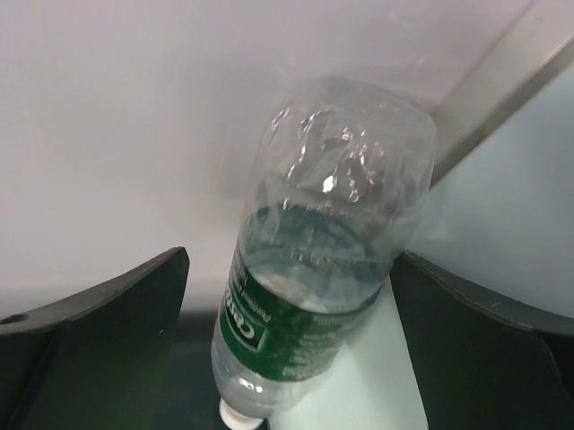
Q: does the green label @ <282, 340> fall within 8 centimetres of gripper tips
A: yes
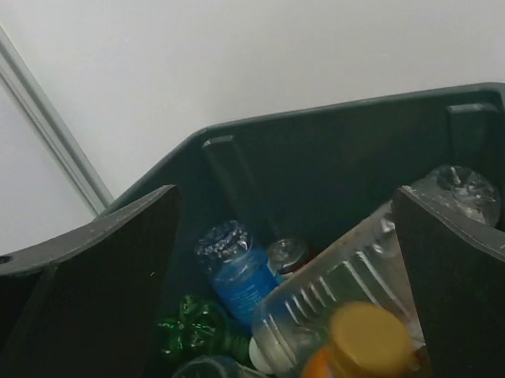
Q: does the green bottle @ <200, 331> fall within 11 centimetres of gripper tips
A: no
